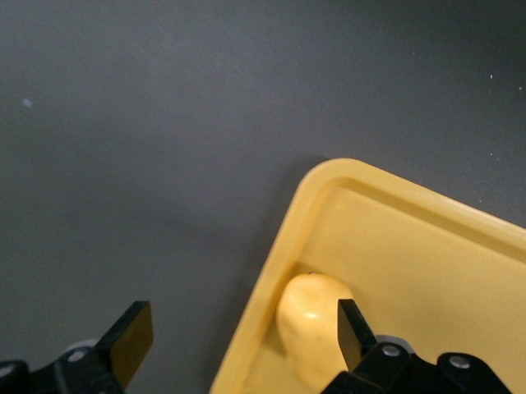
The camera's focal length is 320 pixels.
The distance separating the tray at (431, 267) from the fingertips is 18.0 centimetres.
